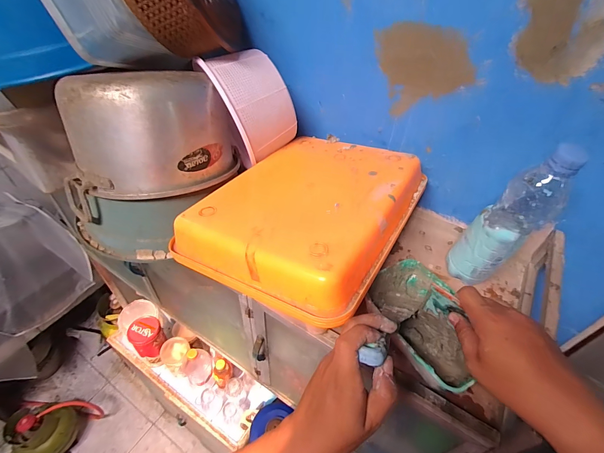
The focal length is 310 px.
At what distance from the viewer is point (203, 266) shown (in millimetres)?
398

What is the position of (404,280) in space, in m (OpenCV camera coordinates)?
(0.156, 0.082, 0.473)

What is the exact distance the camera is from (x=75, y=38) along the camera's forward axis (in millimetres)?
391

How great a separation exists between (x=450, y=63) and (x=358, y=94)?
5.80 inches

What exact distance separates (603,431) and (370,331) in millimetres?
178

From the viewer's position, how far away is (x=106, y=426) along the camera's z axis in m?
1.70

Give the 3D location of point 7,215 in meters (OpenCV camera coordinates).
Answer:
(-1.313, -0.047, 1.389)

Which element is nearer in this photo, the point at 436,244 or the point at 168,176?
the point at 168,176

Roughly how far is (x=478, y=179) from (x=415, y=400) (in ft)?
1.12

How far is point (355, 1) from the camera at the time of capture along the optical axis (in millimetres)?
446

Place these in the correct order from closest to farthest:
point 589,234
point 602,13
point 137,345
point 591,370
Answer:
point 602,13 < point 589,234 < point 591,370 < point 137,345

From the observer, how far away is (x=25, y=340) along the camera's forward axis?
4.921ft

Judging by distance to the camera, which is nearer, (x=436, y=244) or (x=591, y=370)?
(x=436, y=244)

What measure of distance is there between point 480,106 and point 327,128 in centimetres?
26.0

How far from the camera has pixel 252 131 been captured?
1.610ft

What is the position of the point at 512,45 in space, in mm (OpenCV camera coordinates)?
(258, -222, 381)

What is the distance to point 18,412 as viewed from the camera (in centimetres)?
156.7

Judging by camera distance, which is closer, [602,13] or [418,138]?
[602,13]

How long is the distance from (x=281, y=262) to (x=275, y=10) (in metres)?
0.44

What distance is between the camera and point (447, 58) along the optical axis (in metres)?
0.42

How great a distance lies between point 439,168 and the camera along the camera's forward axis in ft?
1.73

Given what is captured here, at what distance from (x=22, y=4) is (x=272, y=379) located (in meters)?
0.76

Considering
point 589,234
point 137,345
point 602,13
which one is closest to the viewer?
point 602,13
